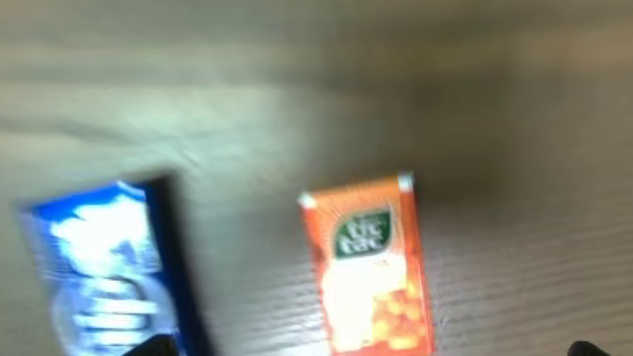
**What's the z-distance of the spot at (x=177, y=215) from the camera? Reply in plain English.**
Somewhere near 20.3 cm.

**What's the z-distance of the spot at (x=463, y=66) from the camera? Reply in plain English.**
It's about 20.0 cm away.

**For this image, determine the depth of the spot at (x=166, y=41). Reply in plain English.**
Around 19.8 cm.

